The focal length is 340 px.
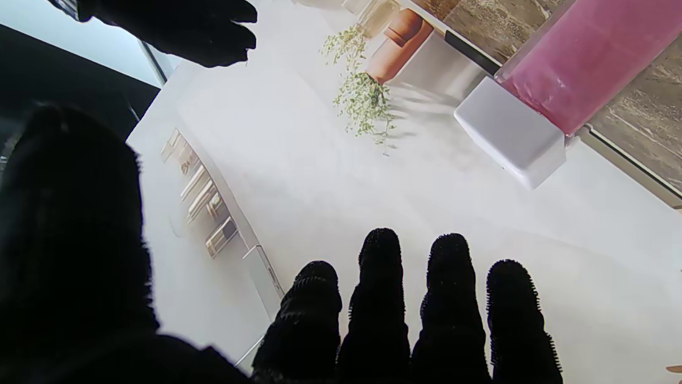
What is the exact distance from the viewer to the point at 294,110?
880 millimetres

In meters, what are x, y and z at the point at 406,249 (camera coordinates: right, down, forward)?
(0.128, 0.111, 0.653)

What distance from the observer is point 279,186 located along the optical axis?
0.86 metres

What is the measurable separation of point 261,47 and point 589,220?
2.946ft

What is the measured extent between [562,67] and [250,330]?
0.83 m

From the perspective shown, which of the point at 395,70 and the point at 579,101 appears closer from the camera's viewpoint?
the point at 579,101

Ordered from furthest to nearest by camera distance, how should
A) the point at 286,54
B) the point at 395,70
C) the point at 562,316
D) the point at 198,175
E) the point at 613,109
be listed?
the point at 198,175 → the point at 286,54 → the point at 395,70 → the point at 562,316 → the point at 613,109

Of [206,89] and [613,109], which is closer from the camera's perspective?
[613,109]

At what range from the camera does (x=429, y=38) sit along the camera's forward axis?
2.293 feet

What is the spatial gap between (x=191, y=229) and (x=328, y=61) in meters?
0.61

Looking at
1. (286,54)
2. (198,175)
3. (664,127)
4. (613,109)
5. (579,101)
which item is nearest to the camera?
(579,101)

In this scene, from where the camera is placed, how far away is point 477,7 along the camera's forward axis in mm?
421

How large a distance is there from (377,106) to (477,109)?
56.7cm

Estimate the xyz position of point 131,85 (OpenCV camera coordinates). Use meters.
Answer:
(-1.956, -0.992, 3.287)

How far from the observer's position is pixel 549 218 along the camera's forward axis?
0.53 m

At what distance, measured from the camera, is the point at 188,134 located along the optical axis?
3.586 ft

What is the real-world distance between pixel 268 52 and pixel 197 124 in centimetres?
32.5

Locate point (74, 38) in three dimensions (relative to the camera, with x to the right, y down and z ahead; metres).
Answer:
(-2.195, -1.257, 2.910)

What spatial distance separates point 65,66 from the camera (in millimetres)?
2983

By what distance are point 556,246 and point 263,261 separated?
0.62m

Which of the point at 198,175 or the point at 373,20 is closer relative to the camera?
the point at 373,20

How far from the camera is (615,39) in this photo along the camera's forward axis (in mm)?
163

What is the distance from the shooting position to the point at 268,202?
87.2 centimetres
